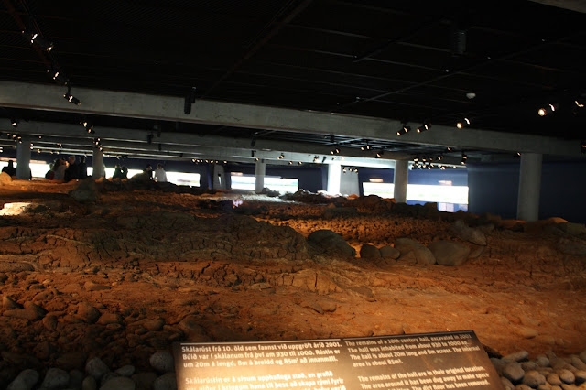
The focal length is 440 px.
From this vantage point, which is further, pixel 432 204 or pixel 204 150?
pixel 204 150

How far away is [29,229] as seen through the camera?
8.27 meters

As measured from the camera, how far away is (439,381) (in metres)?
3.72

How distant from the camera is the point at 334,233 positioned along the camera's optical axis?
1229cm

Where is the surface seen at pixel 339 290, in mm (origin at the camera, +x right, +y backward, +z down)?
(886, -8391, 1833)

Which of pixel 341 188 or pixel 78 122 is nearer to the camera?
pixel 78 122

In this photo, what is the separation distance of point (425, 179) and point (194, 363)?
3881cm

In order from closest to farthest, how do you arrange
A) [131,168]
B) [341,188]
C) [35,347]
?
[35,347], [341,188], [131,168]

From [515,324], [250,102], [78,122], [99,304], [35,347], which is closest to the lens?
[35,347]

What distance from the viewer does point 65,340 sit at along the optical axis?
4.27m

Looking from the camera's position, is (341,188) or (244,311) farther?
(341,188)

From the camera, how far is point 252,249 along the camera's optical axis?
32.4 feet

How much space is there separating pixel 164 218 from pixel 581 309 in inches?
366

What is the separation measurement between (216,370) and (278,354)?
527 millimetres

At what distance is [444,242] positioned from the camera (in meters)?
12.6

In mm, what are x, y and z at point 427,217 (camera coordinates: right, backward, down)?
(6533, -21328, 1093)

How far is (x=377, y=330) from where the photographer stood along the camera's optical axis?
6.30 m

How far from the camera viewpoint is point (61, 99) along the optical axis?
1369cm

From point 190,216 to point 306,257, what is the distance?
11.0ft

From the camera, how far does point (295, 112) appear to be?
1576cm

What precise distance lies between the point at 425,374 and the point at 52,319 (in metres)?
3.78

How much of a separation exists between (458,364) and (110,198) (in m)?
18.5

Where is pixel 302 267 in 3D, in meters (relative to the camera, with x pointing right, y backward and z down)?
(0.21, -9.41, 1.56)
